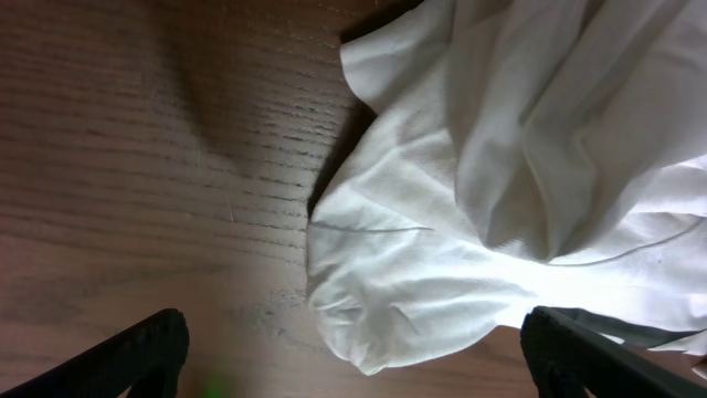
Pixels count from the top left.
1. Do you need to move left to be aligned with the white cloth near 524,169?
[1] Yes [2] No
[2]
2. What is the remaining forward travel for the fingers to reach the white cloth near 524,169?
0.5 in
